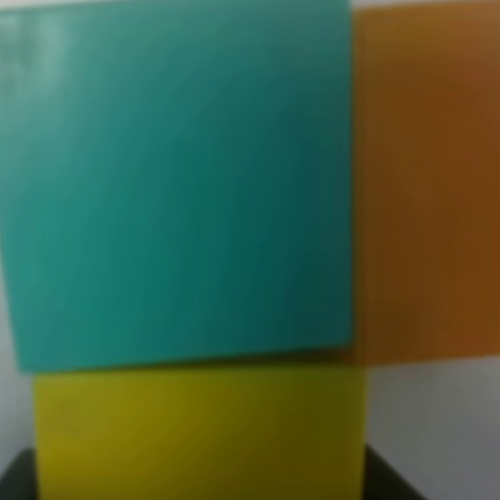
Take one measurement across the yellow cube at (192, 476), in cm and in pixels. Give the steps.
Physical span: about 4.2 cm
Opposite edges: (38, 476), (362, 476)
Span in the image = 362 - 38 = 324 px
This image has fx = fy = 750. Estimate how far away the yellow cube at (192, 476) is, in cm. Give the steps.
Depth = focal length * physical span / span in the image = 750 * 4.2 / 324 = 9.7 cm
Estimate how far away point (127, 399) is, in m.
0.09
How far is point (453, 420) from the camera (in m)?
0.12
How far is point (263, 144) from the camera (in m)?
0.08
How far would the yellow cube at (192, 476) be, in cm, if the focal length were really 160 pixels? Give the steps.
Depth = focal length * physical span / span in the image = 160 * 4.2 / 324 = 2.1 cm
